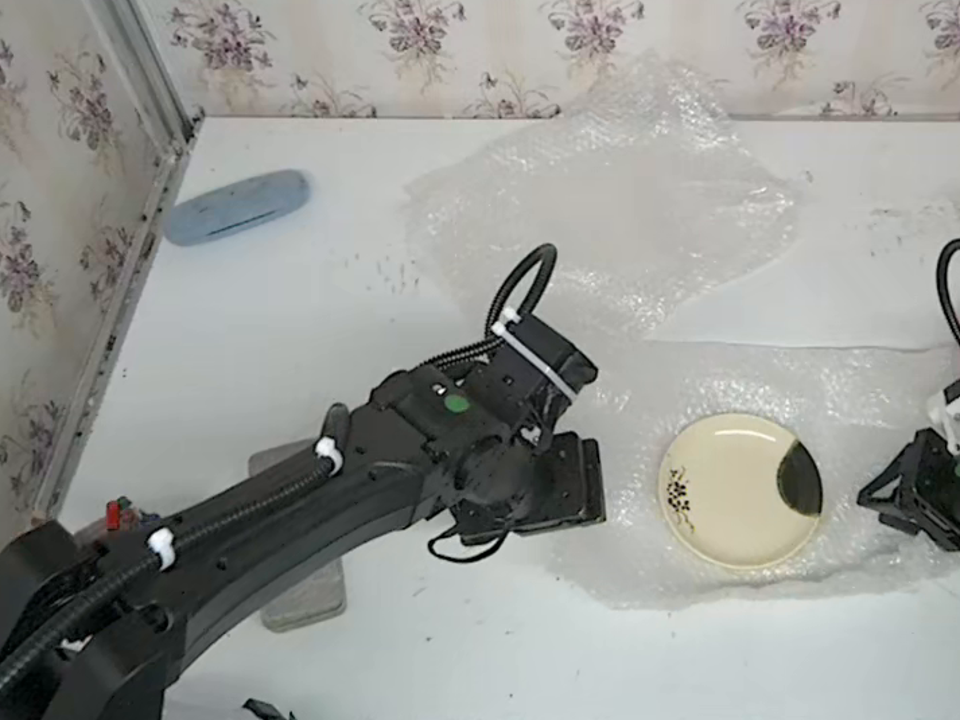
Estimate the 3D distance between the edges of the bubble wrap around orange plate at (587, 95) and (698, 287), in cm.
29.0
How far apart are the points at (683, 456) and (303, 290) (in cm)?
45.8
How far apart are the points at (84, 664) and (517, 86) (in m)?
0.892
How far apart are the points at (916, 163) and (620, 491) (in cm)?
57.2
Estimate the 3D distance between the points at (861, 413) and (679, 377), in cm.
17.9
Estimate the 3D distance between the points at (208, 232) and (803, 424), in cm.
67.4
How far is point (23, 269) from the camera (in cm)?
96.4
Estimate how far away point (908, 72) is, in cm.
123.2
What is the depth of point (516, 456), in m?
0.628
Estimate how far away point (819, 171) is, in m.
1.179
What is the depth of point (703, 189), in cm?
112.4
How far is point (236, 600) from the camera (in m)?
0.473
